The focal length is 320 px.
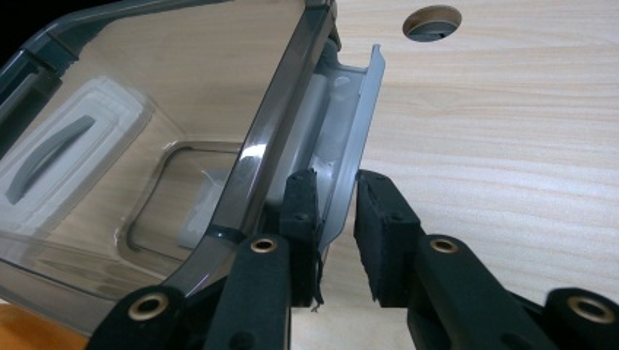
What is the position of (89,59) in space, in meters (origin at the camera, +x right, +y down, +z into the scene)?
(-0.166, -0.088, 0.238)

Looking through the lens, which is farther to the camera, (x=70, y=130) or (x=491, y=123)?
(x=70, y=130)

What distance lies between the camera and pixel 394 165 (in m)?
0.226

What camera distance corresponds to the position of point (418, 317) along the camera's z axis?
0.072m

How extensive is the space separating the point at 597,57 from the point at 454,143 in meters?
0.113

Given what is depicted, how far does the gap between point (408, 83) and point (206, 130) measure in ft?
0.599

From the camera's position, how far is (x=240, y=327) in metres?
0.050

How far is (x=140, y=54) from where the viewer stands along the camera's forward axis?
231 mm

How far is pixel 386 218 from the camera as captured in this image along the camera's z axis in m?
0.075

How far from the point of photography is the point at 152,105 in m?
0.291

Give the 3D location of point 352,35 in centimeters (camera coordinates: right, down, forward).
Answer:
(4.3, -13.8, 31.4)

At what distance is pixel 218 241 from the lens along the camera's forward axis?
84mm

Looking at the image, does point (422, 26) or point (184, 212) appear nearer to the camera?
point (184, 212)

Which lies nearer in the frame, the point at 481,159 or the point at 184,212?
the point at 481,159

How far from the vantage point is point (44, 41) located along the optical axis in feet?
0.731

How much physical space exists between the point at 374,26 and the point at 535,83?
153 millimetres

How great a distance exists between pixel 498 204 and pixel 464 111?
7.5 cm

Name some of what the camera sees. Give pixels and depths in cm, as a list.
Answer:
- bin [269, 139]: 9.6 cm
- grey side latch [361, 118]: 13.6 cm
